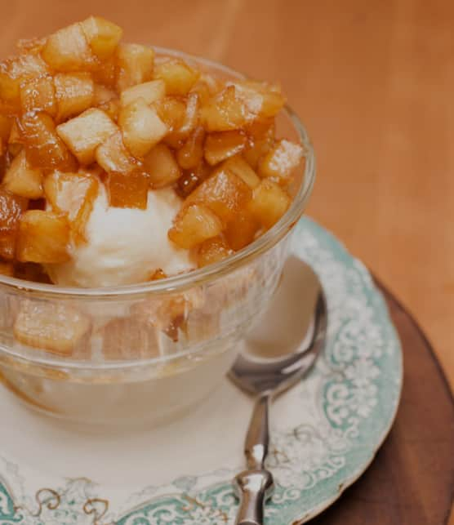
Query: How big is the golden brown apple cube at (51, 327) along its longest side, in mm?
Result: 19
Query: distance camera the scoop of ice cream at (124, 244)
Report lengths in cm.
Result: 33.2
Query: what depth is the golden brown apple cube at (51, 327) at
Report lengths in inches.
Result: 12.7
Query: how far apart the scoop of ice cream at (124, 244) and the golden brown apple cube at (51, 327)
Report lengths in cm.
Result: 3.0
